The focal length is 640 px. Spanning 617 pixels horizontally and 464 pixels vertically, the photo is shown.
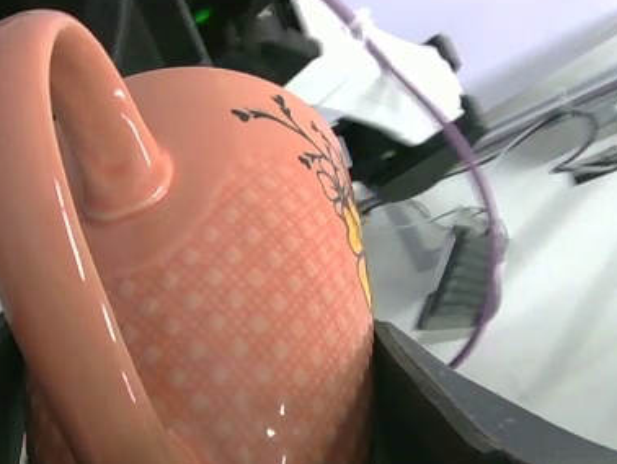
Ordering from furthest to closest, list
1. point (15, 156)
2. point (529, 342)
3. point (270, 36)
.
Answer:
1. point (529, 342)
2. point (270, 36)
3. point (15, 156)

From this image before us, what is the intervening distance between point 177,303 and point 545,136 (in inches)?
37.17

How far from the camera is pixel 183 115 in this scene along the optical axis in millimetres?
124

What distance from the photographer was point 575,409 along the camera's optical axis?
164.9 cm

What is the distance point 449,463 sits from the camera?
0.295 ft

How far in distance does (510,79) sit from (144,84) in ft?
2.971

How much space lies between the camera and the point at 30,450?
0.107 m

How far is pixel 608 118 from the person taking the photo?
915mm

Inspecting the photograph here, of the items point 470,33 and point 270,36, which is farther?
point 470,33

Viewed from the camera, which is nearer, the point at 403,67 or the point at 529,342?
the point at 403,67

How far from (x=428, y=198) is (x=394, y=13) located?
0.927 ft

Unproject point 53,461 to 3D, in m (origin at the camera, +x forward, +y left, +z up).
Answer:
(0.101, 0.043, -0.038)

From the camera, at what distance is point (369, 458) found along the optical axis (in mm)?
118

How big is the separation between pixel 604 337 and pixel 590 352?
55mm

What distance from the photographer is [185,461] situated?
0.092 meters

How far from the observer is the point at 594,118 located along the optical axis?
0.916 m

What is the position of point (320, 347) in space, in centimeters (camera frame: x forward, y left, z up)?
(11.3, -0.2, -2.0)

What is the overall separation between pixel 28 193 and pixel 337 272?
2.45 inches

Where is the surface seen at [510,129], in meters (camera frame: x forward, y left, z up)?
(0.932, -0.277, 0.141)

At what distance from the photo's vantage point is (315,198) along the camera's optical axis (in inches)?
5.08

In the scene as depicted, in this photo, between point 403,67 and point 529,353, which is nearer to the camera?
point 403,67

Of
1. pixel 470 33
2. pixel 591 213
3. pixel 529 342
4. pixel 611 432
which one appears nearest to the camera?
pixel 470 33

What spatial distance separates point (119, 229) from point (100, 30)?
0.384 ft
